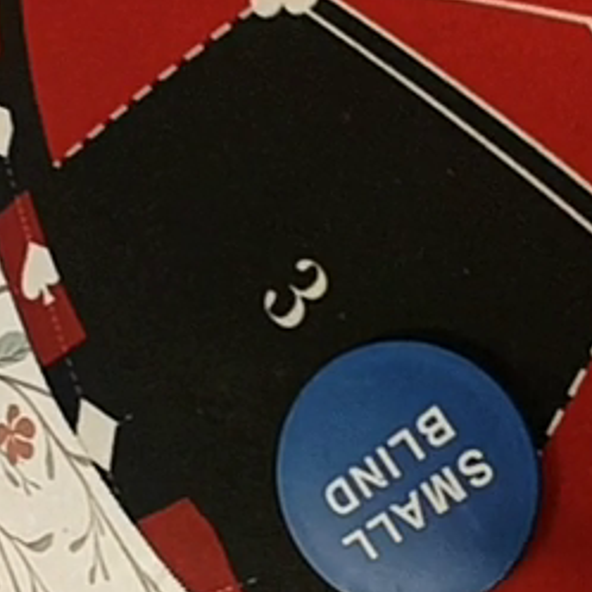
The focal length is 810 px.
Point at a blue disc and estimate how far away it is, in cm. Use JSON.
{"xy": [410, 460], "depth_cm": 13.8}
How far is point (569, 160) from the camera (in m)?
0.128
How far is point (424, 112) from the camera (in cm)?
14.0
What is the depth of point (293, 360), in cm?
15.3
